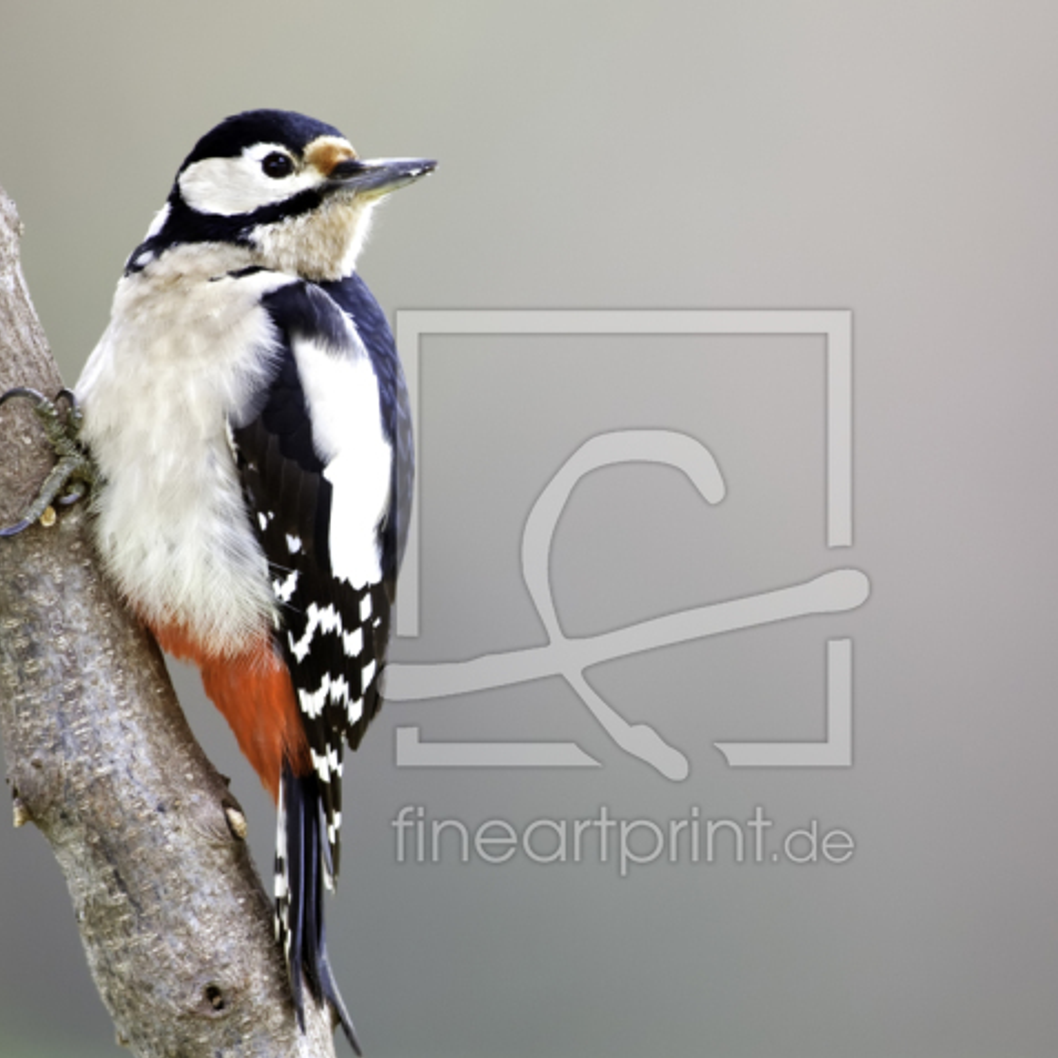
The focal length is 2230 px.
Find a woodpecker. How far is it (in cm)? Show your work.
Pixel: (253, 471)
Edges: (234, 118), (300, 1023)
Size in the image = sqrt((300 - 234)^2 + (1023 - 118)^2) = 907 px
Real size: about 21.0 cm
Depth = focal length * real size / size in the image = 2230 * 21.0 / 907 = 51.6 cm
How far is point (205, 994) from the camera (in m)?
0.486
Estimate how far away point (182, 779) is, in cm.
49.0
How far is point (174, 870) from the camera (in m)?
0.487
